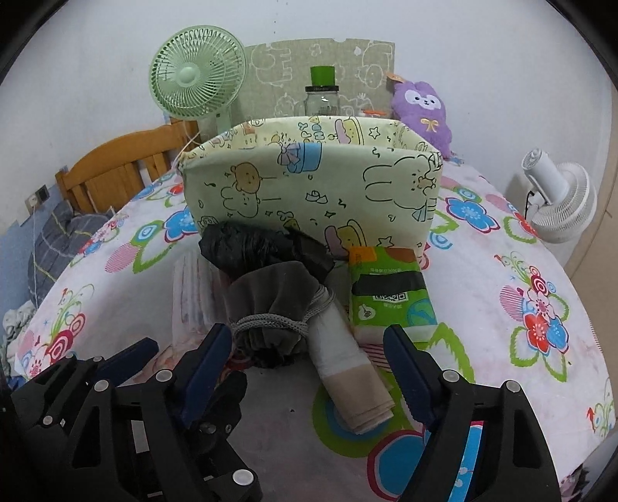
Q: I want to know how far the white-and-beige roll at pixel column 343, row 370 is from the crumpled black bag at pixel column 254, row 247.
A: around 0.095m
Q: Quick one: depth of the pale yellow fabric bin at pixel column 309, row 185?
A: around 0.154m
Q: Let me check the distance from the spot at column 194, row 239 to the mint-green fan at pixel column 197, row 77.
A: around 0.333m
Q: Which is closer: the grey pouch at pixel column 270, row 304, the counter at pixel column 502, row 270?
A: the grey pouch
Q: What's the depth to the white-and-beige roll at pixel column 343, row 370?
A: around 0.116m
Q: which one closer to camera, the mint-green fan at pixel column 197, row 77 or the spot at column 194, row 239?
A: the spot at column 194, row 239
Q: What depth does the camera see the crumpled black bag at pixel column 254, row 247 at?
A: around 0.155m
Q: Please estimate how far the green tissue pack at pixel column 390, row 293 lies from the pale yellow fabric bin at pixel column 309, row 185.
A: around 0.089m
